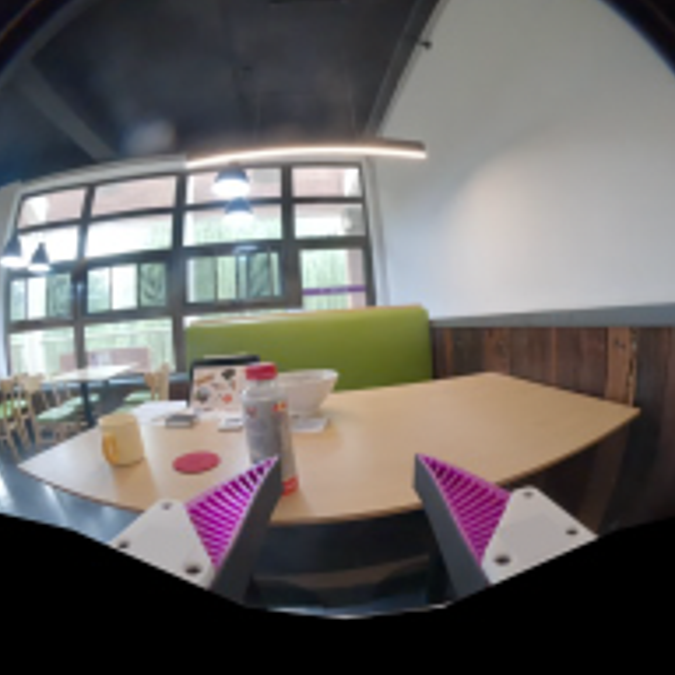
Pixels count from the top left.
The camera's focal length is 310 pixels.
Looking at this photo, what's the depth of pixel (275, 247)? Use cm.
About 324.6 cm
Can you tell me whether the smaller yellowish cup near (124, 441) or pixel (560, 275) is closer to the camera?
The smaller yellowish cup near (124, 441)
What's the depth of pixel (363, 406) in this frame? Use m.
About 0.804 m
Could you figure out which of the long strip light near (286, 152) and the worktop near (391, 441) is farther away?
The long strip light
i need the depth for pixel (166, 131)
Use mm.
About 2363 mm
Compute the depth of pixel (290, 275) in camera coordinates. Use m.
About 3.267 m
